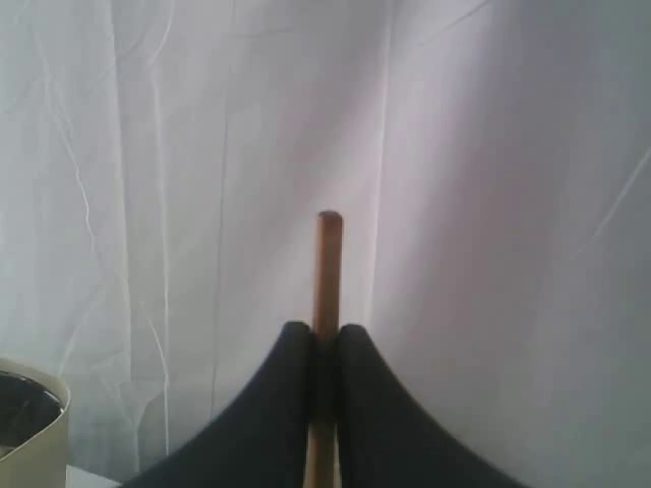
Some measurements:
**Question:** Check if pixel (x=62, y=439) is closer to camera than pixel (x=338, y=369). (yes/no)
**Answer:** no

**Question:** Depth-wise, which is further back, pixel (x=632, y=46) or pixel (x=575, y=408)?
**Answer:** pixel (x=575, y=408)

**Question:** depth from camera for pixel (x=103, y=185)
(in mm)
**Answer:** 482

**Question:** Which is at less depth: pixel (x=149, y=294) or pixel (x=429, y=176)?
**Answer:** pixel (x=429, y=176)

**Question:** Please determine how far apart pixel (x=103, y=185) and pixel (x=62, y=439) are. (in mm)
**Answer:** 225

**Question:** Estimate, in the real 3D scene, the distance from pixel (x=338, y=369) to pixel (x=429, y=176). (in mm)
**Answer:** 308

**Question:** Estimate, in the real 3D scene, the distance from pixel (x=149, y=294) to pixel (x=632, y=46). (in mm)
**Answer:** 452

